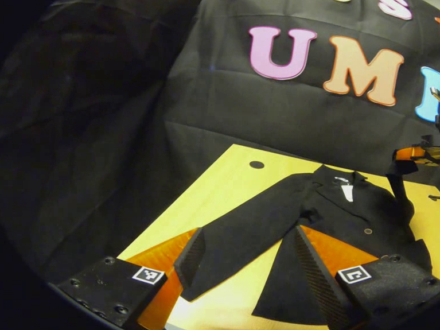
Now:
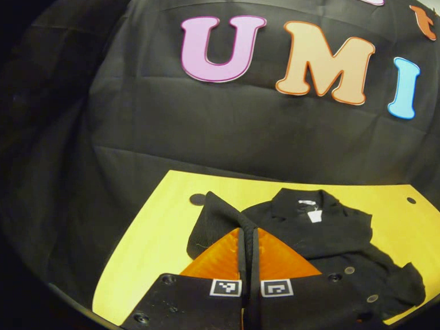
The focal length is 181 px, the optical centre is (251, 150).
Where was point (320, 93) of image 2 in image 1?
[358, 93]
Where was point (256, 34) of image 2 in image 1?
[309, 45]
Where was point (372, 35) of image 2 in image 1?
[400, 47]
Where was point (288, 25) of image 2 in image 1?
[333, 39]
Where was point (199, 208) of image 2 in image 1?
[258, 170]
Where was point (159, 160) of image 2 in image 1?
[222, 136]
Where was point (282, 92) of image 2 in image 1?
[328, 91]
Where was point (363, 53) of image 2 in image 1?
[393, 63]
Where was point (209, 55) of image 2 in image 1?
[273, 58]
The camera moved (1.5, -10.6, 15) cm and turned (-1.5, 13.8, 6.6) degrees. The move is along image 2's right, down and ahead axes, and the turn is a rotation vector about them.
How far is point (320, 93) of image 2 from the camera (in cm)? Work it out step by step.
Match in image 1: (358, 93)
Lens distortion: too large to triangulate
Depth by eye ≈ 53.7 cm
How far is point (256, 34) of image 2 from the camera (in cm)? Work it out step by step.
Match in image 1: (309, 45)
Lens distortion: too large to triangulate
Depth by eye ≈ 47.8 cm
